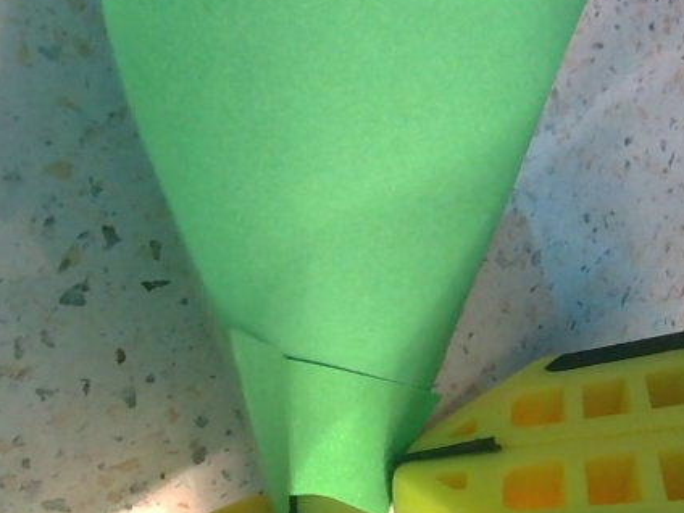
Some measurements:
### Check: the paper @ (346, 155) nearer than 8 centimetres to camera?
No

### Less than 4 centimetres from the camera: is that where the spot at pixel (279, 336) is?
No

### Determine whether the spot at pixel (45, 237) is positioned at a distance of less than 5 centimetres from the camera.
No

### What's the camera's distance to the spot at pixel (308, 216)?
9.5 centimetres

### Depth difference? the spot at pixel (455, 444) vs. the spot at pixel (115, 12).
3.7 centimetres

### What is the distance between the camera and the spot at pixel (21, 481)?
8.6 centimetres

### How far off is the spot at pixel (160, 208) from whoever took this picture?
9.3 centimetres

